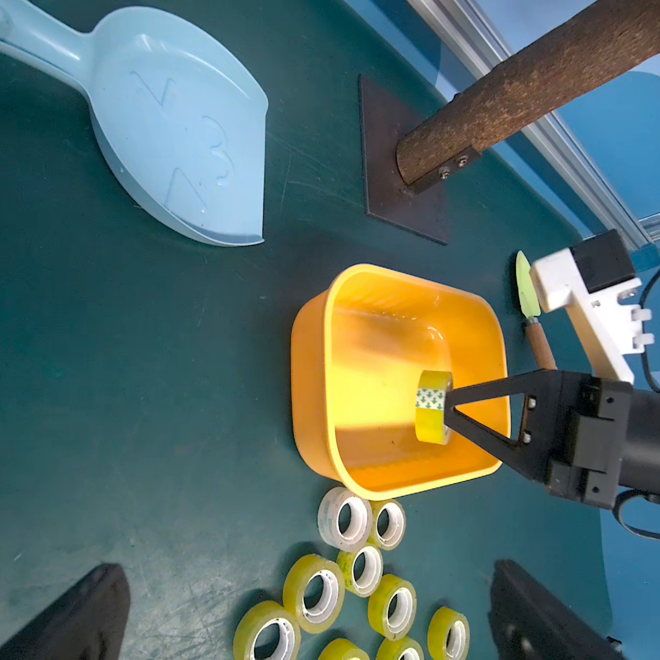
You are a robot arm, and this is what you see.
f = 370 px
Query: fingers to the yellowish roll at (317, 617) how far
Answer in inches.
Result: 9.0 inches
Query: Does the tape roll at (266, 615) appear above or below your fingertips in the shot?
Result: below
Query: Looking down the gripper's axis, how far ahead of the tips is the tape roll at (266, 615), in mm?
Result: 88 millimetres
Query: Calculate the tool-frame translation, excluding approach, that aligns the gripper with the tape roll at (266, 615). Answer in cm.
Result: left by 2.9 centimetres, down by 17.6 centimetres
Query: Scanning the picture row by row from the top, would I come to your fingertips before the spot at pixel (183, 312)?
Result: no
